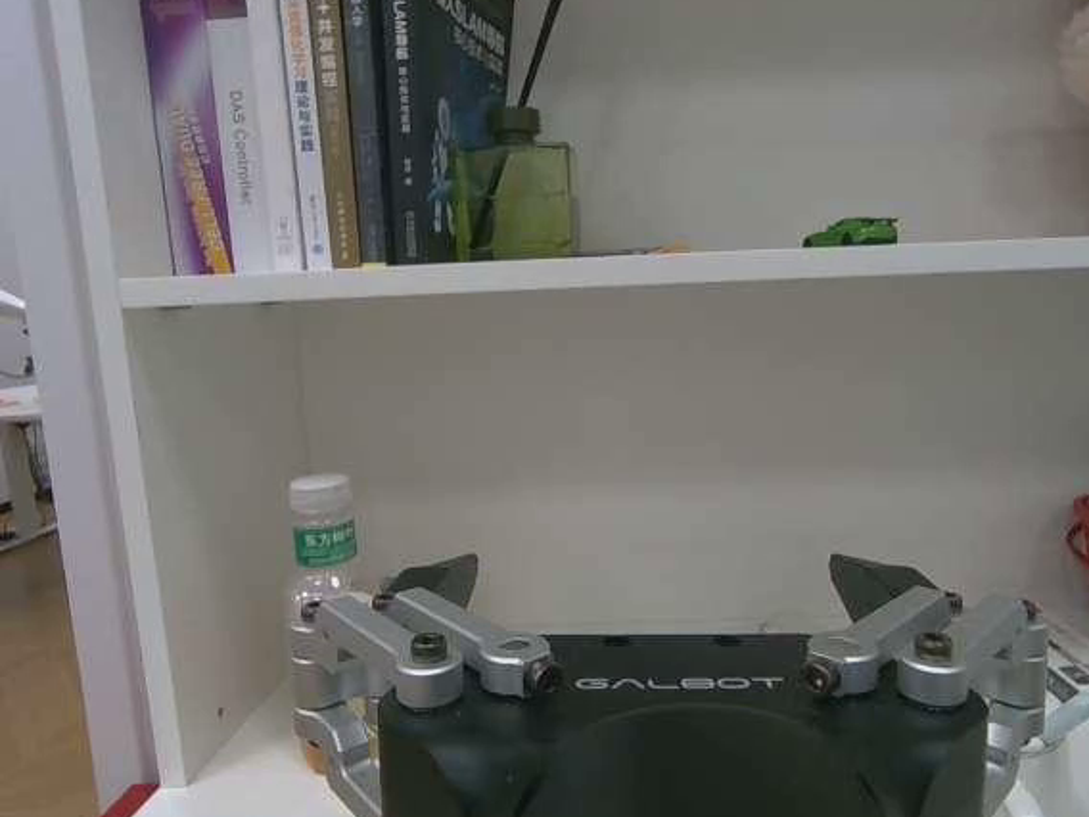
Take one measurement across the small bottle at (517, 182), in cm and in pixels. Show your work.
True size ~ 8.7 cm
Edge pixels: (456, 187), (570, 179)
Size in pixels = sqrt((570 - 456)**2 + (187 - 179)**2) = 114 px
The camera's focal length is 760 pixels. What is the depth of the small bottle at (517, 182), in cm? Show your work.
Distance from the camera = focal length * true size / size in pixels = 760 * 8.7 / 114 = 58.0 cm
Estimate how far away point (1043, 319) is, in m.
0.693
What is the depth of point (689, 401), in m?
0.712
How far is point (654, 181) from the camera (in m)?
0.683
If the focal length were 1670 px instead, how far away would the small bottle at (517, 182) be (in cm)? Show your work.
Distance from the camera = focal length * true size / size in pixels = 1670 * 8.7 / 114 = 127.4 cm
